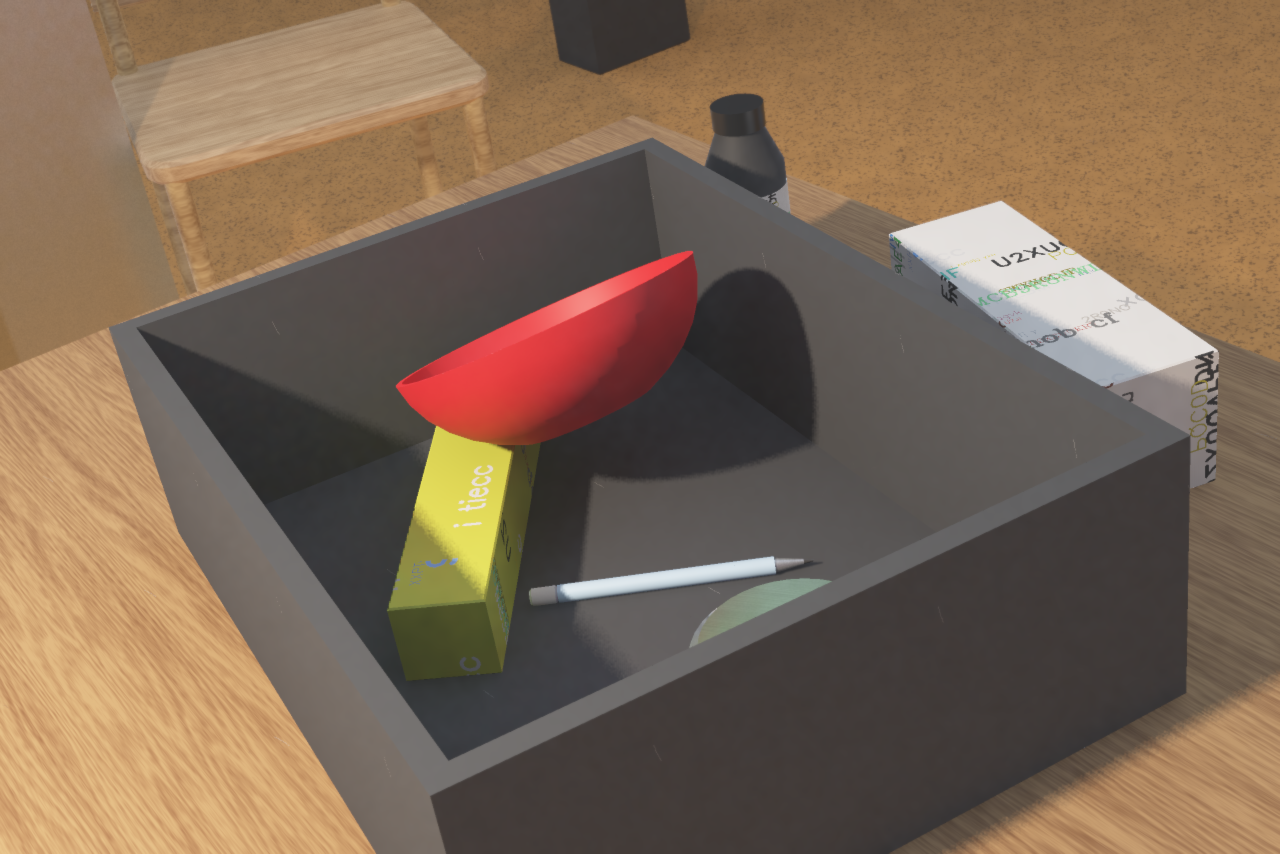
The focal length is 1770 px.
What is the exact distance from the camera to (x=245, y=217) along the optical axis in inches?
123.67

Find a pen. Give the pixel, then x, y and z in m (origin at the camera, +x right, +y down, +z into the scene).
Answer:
(662, 580), at (0.010, 0.069, 0.795)

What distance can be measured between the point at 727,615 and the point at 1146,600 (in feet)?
0.540

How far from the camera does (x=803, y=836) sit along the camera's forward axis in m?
0.620

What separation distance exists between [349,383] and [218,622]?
0.472 ft

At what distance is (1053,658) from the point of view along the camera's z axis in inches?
25.50

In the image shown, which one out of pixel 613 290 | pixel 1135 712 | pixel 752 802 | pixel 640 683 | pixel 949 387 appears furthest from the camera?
pixel 613 290

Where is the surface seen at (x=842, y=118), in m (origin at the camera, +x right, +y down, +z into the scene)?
(0.357, -0.545, 3.128)

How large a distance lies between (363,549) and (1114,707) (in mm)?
369

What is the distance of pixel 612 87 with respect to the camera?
3.429 meters

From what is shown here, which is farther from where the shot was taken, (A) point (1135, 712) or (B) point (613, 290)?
(B) point (613, 290)

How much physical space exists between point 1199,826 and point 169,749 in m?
0.422

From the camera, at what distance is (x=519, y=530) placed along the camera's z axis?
2.750 feet

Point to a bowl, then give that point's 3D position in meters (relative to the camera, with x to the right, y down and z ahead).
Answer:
(563,359), at (-0.033, -0.029, 0.760)

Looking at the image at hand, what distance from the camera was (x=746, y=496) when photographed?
0.853 meters

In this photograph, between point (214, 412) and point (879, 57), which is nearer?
point (214, 412)

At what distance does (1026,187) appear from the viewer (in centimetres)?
278.0

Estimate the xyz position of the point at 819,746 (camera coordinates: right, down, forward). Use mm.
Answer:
(61, 109, 606)

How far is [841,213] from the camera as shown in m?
1.118
